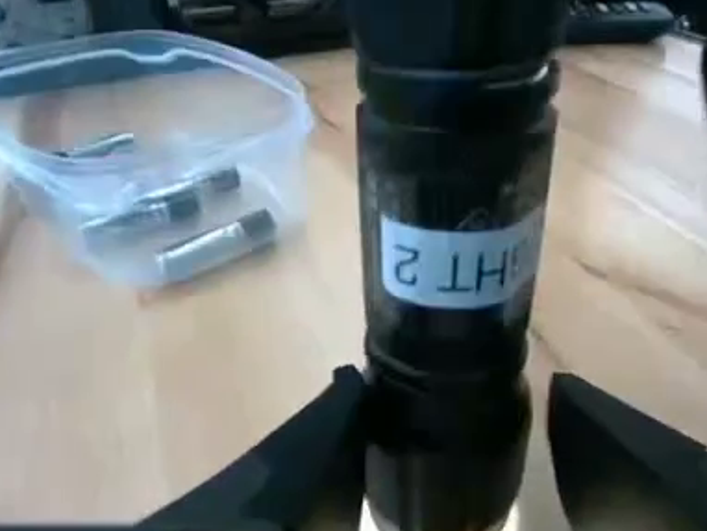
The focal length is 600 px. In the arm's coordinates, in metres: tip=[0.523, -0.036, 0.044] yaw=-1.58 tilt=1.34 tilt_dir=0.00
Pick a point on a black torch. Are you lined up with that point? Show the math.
Black torch: at (456, 17)
Going straight down, the gripper lands at: (458, 515)
Gap right in the image ≈ -0.002 m
Gap up in the image ≈ -0.014 m (as if seen from straight overhead; perspective puts the point's pixel above the landing spot)
Image right, in the arm's axes = (cos(yaw), sin(yaw)) = (cos(-1.58), sin(-1.58)) = (-0.009, -1.000)
Image up, in the arm's axes = (-sin(yaw), cos(yaw)) = (1.000, -0.009)
Move = gap right * image right + gap up * image up = -0.002 * (-0.009, -1.000) + (-0.014) * (1.000, -0.009) = (-0.014, 0.002) m
Target = tip + move = (0.523, -0.036) + (-0.014, 0.002) = (0.509, -0.034) m
Length of the move = sqrt((-0.014)^2 + 0.002^2) = 0.014 m
Lined up (within 0.02 m)? 0.014 < 0.02, so yes
